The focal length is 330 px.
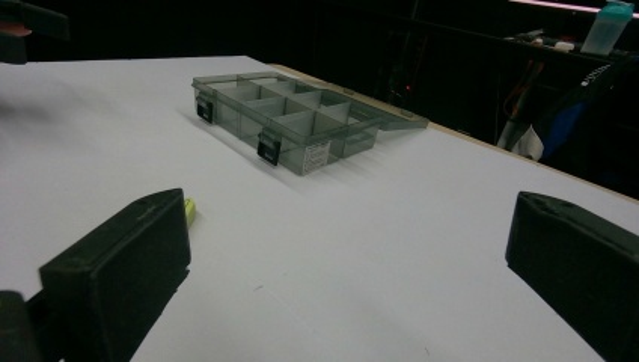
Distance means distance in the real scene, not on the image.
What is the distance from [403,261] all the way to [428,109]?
6.231 ft

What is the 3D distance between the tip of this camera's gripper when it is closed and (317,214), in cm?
15.5

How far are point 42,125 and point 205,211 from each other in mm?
219

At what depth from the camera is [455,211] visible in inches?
11.84

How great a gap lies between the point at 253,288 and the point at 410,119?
1.117 ft

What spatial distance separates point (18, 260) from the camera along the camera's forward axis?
0.185m

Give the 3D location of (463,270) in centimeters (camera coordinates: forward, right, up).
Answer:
(23.5, 10.5, -6.4)

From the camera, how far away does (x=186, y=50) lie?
1027 millimetres

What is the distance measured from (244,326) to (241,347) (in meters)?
0.012

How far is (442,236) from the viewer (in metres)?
0.266

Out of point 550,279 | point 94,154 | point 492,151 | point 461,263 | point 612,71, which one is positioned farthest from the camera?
point 612,71

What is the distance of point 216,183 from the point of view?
282 millimetres

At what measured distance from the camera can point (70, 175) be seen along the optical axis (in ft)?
0.852

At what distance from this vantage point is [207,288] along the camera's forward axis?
18.8cm

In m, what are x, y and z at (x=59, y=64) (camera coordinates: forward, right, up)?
(0.485, -0.386, 0.176)

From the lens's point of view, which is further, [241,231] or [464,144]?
[464,144]

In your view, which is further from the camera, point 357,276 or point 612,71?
point 612,71

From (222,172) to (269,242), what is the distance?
10.0 centimetres

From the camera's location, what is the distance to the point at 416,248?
249mm

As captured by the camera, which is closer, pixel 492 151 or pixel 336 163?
pixel 336 163

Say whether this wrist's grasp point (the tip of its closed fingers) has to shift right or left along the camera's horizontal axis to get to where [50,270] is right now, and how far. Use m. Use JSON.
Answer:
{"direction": "left", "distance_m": 0.053}

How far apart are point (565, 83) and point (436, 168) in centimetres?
124.4

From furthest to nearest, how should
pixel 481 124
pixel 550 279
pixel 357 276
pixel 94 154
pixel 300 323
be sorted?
pixel 481 124 > pixel 94 154 > pixel 357 276 > pixel 300 323 > pixel 550 279

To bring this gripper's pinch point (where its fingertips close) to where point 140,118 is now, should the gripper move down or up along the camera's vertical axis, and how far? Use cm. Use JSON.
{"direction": "up", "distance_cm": 8.1}

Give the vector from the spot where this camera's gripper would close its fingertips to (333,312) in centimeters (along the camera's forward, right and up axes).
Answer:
(7.5, 0.0, -6.7)

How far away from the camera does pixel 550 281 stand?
7.5cm

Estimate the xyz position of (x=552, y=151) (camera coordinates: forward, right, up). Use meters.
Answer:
(0.834, 0.602, 0.078)
